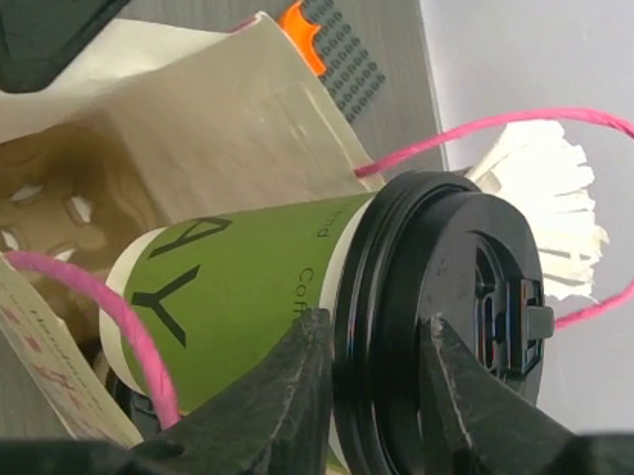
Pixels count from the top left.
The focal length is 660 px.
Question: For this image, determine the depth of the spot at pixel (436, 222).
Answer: 15 cm

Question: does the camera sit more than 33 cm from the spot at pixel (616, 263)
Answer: Yes

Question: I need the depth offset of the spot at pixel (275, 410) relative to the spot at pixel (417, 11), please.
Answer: -73 cm

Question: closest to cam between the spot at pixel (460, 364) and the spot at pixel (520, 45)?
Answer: The spot at pixel (460, 364)

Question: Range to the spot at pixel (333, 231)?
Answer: 16 cm

